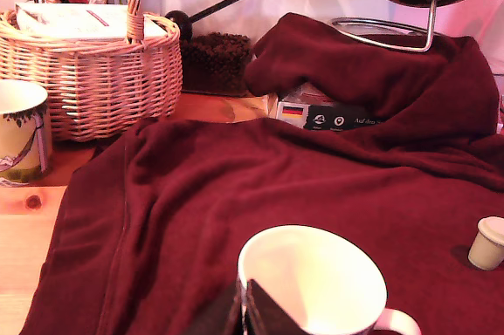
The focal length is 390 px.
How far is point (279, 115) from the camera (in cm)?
50.9
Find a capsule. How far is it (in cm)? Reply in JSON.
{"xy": [491, 242], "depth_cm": 29.2}
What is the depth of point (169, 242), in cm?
30.4
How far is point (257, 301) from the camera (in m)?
0.11
